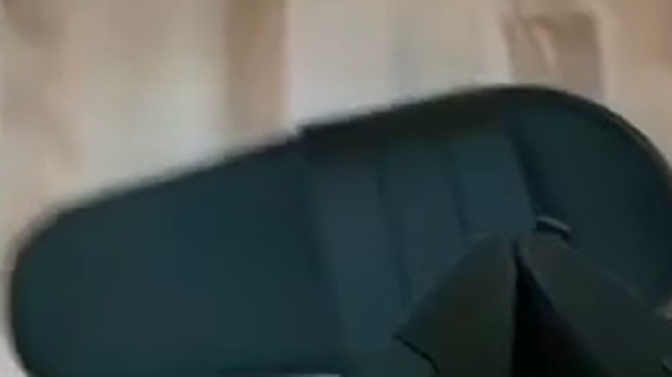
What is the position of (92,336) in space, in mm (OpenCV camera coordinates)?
(-89, 54, 331)

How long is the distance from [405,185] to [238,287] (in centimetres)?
8.0

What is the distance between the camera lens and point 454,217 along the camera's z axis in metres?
0.281

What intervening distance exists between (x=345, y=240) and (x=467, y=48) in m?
0.113

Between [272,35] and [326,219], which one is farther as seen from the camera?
[272,35]

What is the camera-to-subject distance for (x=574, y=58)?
0.335 m

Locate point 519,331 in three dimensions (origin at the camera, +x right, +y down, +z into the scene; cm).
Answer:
(1.8, 1.4, 8.4)

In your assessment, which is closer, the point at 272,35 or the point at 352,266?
the point at 352,266

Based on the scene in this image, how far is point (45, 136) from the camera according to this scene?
377 millimetres

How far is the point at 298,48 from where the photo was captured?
1.178ft

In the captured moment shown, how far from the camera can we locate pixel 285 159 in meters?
0.324

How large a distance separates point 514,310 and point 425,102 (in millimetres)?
234

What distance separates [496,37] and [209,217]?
0.444ft

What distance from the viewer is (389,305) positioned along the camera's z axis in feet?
0.898

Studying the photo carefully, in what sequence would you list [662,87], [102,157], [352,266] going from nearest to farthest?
[352,266], [662,87], [102,157]

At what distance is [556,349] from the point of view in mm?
78

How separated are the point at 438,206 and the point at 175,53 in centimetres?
15.0

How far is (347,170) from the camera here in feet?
0.937

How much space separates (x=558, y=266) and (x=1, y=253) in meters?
0.328

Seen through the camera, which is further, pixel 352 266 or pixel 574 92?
pixel 574 92

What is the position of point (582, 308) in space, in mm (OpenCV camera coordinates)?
(23, 11, 78)

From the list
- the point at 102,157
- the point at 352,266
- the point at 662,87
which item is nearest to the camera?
the point at 352,266

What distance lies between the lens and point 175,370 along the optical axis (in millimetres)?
325
